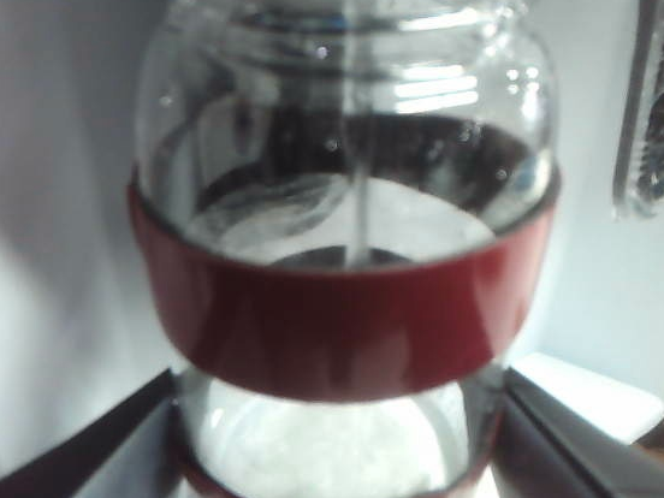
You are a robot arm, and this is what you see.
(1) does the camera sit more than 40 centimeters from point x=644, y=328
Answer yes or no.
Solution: No
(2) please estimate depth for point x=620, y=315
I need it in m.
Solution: Approximately 0.232 meters.
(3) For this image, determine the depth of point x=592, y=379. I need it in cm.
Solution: It's roughly 25.4 centimeters from the lens.
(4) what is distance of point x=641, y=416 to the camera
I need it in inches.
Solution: Looks like 9.8 inches.
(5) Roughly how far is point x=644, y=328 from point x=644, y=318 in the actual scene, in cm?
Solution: Roughly 0.6 centimeters.
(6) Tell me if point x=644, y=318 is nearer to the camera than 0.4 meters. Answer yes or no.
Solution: Yes
